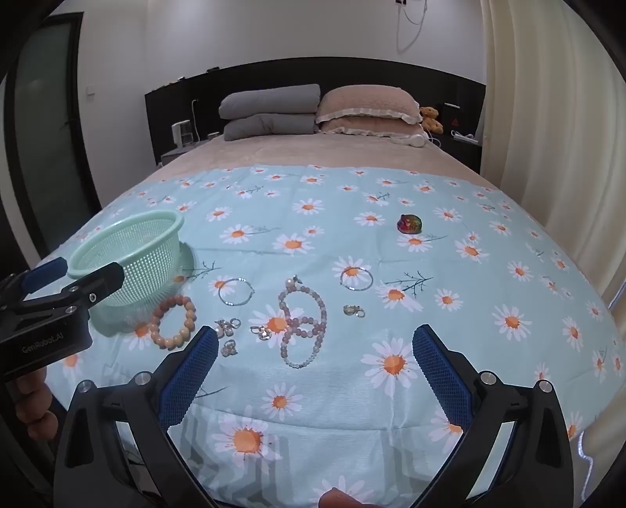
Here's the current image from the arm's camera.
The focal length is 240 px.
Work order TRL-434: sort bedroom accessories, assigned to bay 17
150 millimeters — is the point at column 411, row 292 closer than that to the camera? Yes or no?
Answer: No.
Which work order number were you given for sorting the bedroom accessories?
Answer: TRL-434
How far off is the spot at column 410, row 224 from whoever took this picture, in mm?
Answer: 392 millimeters.
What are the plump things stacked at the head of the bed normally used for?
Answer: Resting your head while sleeping
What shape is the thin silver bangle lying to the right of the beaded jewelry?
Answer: A round ring
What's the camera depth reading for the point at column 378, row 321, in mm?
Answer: 256 millimeters.
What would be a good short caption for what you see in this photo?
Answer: Jewelry laid out on a daisy-print bed cover
